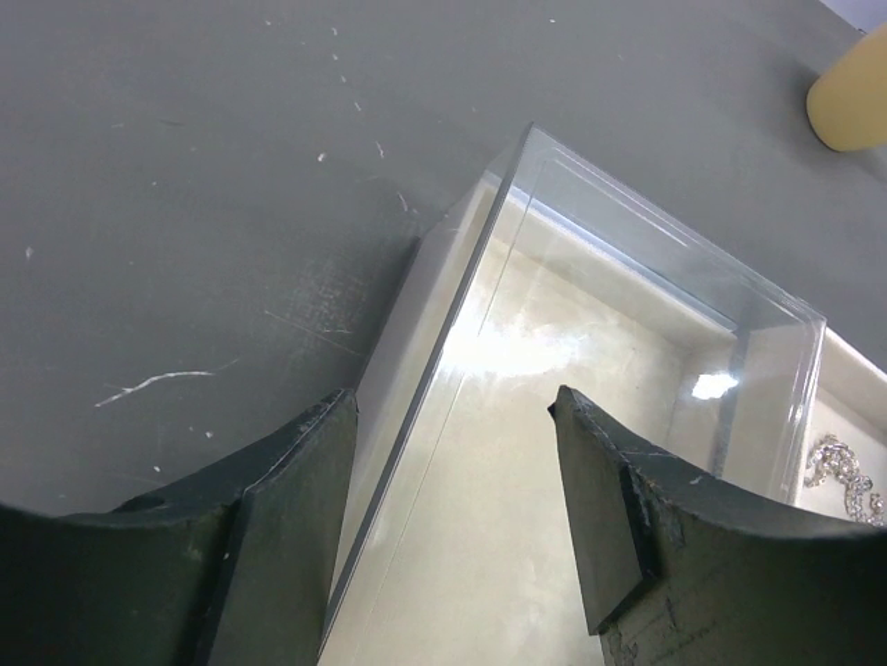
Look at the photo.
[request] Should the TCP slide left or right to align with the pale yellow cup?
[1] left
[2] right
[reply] [2] right
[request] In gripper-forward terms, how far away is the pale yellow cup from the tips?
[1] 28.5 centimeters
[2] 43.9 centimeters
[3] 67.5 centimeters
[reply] [1] 28.5 centimeters
